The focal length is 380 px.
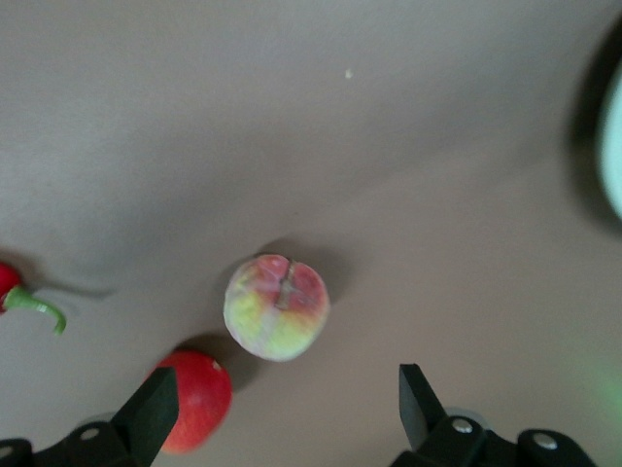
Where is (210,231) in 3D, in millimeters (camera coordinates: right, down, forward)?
(-80, -3, 291)

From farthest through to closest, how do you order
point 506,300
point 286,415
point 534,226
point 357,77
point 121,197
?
point 286,415, point 506,300, point 534,226, point 121,197, point 357,77

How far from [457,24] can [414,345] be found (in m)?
0.265

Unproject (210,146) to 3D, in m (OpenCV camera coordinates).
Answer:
(-0.073, -0.062, 0.265)

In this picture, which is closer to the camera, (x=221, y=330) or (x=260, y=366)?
(x=221, y=330)

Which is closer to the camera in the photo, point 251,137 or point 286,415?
point 251,137

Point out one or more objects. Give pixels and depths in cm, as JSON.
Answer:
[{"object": "red apple", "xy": [194, 398], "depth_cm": 28.7}]

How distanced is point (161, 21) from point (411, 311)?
291 mm

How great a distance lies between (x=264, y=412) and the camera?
0.375m

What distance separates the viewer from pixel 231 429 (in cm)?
38.2

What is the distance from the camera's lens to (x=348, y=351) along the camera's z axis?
0.350 m

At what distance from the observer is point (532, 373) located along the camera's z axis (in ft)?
1.245

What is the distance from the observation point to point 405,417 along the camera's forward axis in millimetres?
138

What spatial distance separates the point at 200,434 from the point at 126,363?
10.1 centimetres

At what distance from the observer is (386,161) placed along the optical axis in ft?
0.912

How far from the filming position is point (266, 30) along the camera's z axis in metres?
0.237

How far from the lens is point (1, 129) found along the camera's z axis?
251mm

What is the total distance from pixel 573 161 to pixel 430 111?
0.122 m
